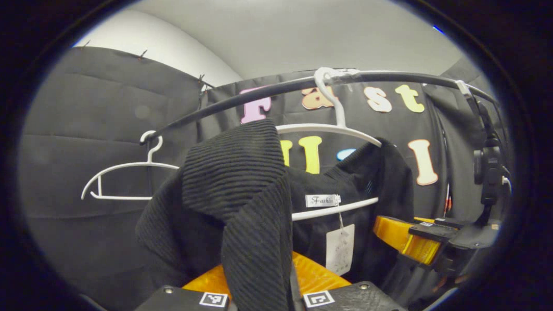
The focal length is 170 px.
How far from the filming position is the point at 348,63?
2.292 metres

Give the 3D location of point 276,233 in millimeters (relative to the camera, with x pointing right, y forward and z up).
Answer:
(1, 75, -44)

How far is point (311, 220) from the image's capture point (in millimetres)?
170

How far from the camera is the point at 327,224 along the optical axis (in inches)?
6.88

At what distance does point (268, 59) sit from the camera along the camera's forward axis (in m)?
2.476

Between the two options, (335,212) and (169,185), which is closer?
(169,185)

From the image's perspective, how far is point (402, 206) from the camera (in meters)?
0.166

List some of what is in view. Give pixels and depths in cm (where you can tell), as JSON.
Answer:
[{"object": "black ribbed knit garment", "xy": [238, 183], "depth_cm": 8.8}, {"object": "empty white hanger", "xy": [124, 176]}, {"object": "pale ceiling", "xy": [295, 27]}, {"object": "dark rail", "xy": [254, 92], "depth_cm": 24.0}]

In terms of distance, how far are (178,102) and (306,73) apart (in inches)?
40.28

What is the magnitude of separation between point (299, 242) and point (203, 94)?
4.981 feet

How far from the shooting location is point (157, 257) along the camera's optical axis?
77 millimetres

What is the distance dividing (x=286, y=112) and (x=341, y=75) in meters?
0.929

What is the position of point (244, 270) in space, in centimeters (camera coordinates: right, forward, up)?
(-1.4, 6.0, -6.1)

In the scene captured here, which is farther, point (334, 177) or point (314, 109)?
point (314, 109)

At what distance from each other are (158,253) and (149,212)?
37mm

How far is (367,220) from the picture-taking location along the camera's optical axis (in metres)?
0.191

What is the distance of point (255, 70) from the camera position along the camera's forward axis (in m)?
2.793

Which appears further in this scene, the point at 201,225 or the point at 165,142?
the point at 165,142
